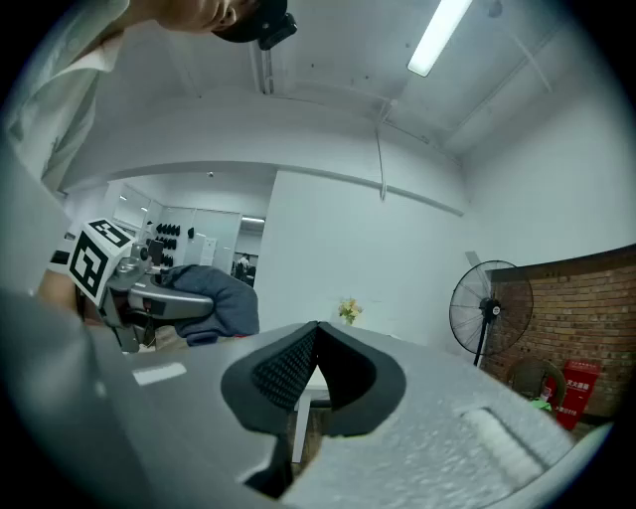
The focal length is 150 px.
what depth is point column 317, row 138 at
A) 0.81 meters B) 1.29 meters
B) 1.29 meters
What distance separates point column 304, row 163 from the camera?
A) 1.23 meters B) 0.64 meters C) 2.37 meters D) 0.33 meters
A) 1.23 meters
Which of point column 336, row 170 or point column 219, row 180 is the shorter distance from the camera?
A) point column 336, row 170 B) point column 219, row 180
A) point column 336, row 170
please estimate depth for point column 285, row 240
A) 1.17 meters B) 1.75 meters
A) 1.17 meters
